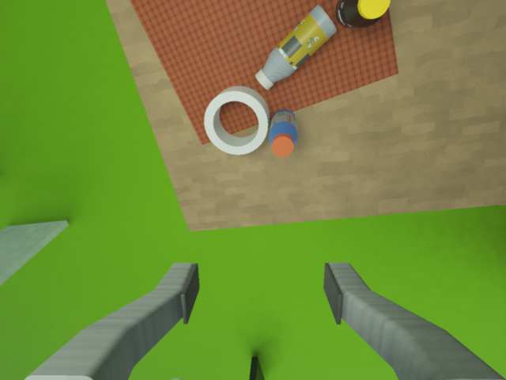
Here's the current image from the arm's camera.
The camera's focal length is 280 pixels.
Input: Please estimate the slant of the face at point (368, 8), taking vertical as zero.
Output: 90°
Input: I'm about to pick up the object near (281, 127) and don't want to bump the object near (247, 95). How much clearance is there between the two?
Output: 4 mm
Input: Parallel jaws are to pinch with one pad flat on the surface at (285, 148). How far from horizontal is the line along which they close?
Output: 90°
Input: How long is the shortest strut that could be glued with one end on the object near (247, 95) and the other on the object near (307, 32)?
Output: 19 mm
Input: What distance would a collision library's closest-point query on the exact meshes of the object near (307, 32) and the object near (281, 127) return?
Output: 42 mm
